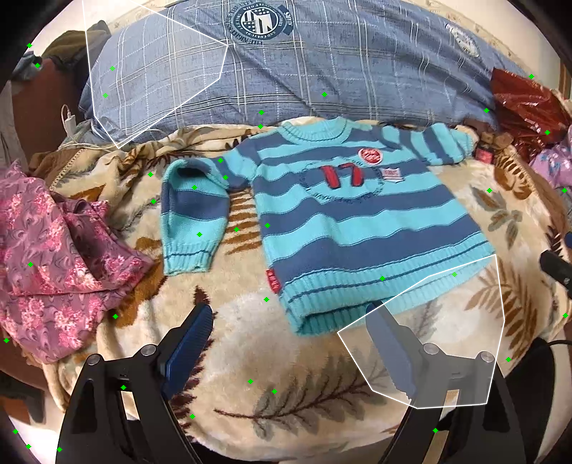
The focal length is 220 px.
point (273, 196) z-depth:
32 cm
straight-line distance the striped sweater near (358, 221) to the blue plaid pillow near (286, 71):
43 cm
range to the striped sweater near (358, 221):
28 cm
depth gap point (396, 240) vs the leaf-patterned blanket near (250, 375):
6 cm
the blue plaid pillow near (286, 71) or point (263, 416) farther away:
the blue plaid pillow near (286, 71)
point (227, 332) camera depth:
21 cm
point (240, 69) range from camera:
41 cm
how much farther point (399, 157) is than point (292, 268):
16 cm
